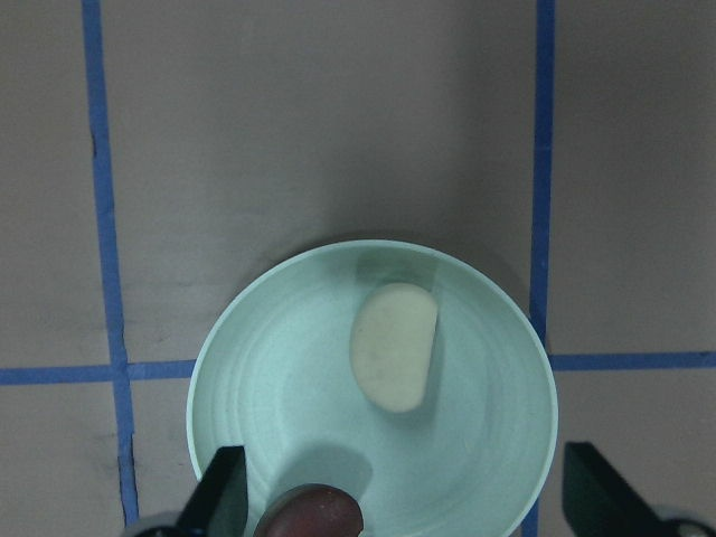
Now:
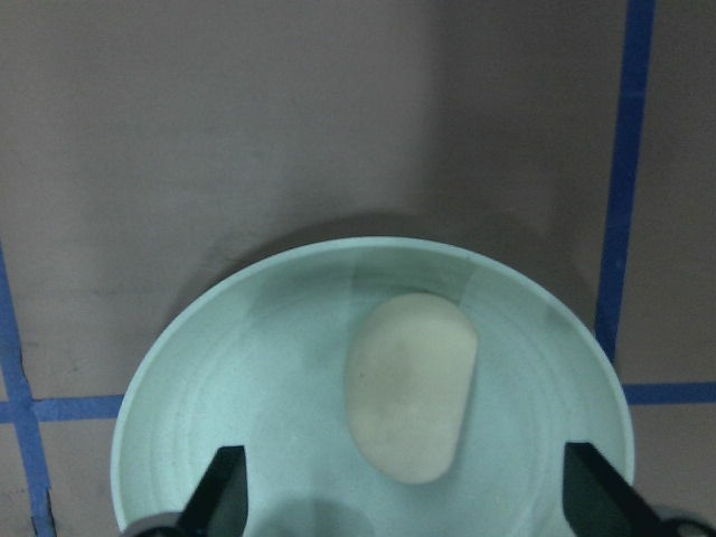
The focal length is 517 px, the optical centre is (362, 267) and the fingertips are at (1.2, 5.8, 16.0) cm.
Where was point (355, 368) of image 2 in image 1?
[357, 330]
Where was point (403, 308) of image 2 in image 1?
[389, 290]
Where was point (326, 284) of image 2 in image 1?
[337, 277]
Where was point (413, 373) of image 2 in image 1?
[394, 329]
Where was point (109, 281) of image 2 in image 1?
[188, 276]
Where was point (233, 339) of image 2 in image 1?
[272, 317]
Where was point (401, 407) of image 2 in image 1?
[387, 353]
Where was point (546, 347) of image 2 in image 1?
[492, 322]
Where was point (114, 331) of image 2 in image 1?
[190, 312]
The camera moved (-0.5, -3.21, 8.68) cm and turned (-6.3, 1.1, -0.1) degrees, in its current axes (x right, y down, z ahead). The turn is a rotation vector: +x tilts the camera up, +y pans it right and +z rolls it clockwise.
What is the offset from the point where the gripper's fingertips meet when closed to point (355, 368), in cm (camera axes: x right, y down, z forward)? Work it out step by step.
Match in image 1: (357, 330)
Lens distortion: small
Corrected for the turn = (357, 330) rotated by (6.3, -1.1, 0.1) degrees = (347, 273)
Parallax in y = 273 - 368 = -95 px
Pixels from centre = 273 - 267 = 6 px
Depth = (focal length * move down - pixels from centre * move ahead) / parallax = (517 * (-3.21) - 6 * 8.68) / (-95) = (-1659.57 - 52.08) / (-95) = -1711.65 / (-95) = 18.0 cm
Right of the camera = (x - centre x) * depth / focal length = (355 - 362) * 18.0 / 517 = -0.2 cm
Down from the camera = (y - centre y) * depth / focal length = (368 - 267) * 18.0 / 517 = 3.5 cm
Offset = (right, down, depth) - fingertips = (-0.2, 3.5, 18.0) - (1.2, 5.8, 16.0) = (-1.4, -2.3, 2.0) cm
Between the fingers? no
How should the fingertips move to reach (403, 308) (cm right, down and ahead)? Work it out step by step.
Match in image 1: (389, 290)
Lens distortion: small
Corrected for the turn = (389, 290) rotated by (6.3, -1.1, 0.1) degrees = (379, 233)
Parallax in y = 233 - 308 = -75 px
Pixels from centre = 233 - 267 = -34 px
Depth = (focal length * move down - pixels from centre * move ahead) / parallax = (517 * (-3.21) - (-34) * 8.68) / (-75) = (-1659.57 - (-295.12)) / (-75) = -1364.45 / (-75) = 18.2 cm
Right of the camera = (x - centre x) * depth / focal length = (403 - 362) * 18.2 / 517 = 1.4 cm
Down from the camera = (y - centre y) * depth / focal length = (308 - 267) * 18.2 / 517 = 1.4 cm
Offset = (right, down, depth) - fingertips = (1.4, 1.4, 18.2) - (1.2, 5.8, 16.0) = (0.2, -4.4, 2.2) cm
Between the fingers? no
